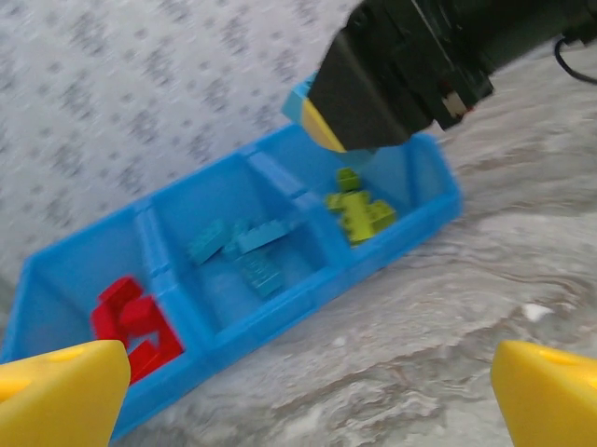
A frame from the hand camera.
Q1. Distance from camera: which is greater, the spot at pixel (377, 364) or the spot at pixel (547, 81)?
A1. the spot at pixel (547, 81)

Q2. How far apart are the spot at pixel (180, 389) and the spot at pixel (377, 364) in real space, point to point?
A2. 18.2 cm

Q3. I want to know how far the spot at pixel (229, 107) is from the camera.
A3. 56.6 cm

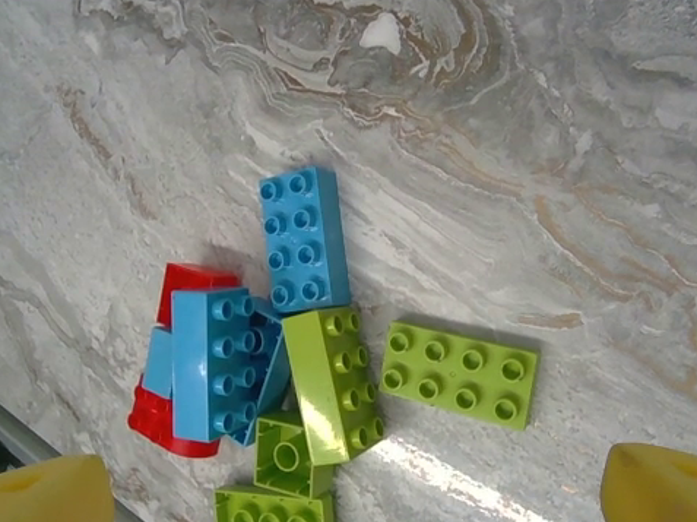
Q4. Distance from camera: which is greater, the spot at pixel (25, 24) or the spot at pixel (35, 494)?
A4. the spot at pixel (25, 24)

Q5. How far apart are the spot at pixel (196, 478) and the spot at pixel (604, 28) in real space, point to point?
A5. 29.2 cm

Q6. I want to know how far the spot at pixel (196, 478) is from the camera.
A6. 31.0 cm

